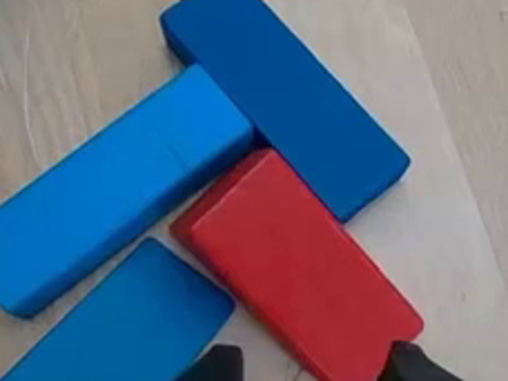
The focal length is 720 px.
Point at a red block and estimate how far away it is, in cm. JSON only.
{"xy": [257, 228], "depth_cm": 16.7}
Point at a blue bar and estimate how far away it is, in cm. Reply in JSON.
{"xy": [128, 339], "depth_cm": 17.1}
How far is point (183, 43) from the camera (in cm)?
18.5
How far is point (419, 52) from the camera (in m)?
0.199
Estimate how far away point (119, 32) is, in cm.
20.2
